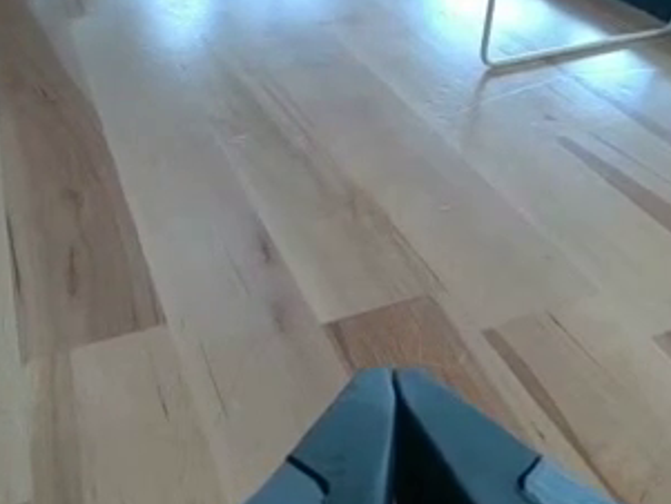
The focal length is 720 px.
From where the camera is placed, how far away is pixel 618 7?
17.45 inches

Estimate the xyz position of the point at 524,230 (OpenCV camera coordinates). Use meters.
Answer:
(0.069, -0.007, 0.265)

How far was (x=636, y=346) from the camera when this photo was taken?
0.715 ft

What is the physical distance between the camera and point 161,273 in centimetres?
24.6

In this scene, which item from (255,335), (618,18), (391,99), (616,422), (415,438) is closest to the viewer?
(415,438)

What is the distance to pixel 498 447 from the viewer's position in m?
0.078

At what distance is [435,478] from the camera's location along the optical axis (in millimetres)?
77

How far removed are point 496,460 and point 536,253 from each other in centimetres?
19.0

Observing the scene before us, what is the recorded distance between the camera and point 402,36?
0.407 metres

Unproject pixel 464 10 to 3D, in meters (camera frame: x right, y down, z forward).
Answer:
(0.078, -0.145, 0.441)

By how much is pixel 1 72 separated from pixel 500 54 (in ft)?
0.851

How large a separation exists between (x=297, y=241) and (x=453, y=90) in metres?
0.139

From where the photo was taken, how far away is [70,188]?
0.944 ft

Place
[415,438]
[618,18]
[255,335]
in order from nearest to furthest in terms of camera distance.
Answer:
[415,438]
[255,335]
[618,18]

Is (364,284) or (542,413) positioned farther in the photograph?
(364,284)

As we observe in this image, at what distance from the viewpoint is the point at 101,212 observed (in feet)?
0.898

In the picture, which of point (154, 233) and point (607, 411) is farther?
point (154, 233)

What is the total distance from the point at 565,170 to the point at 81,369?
19.9 centimetres

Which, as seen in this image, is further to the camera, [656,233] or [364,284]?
[656,233]

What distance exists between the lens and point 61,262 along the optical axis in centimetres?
25.0

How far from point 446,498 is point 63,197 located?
24.3 cm

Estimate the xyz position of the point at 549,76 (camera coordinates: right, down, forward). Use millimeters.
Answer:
(107, -87, 367)

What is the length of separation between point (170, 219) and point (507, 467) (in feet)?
0.704
